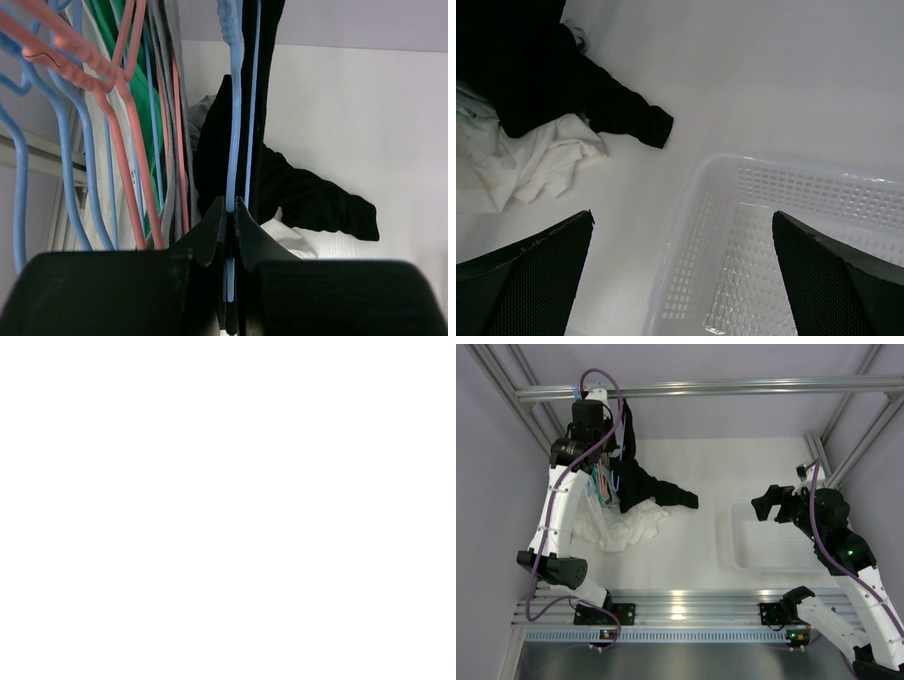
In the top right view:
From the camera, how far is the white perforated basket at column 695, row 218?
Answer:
about 14.7 inches
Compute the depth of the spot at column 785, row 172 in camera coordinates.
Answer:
about 14.0 inches
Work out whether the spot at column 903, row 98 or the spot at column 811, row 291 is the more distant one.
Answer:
the spot at column 903, row 98
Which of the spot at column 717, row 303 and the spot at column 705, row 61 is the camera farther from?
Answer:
the spot at column 705, row 61
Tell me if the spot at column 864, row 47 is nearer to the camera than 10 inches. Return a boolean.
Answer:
false
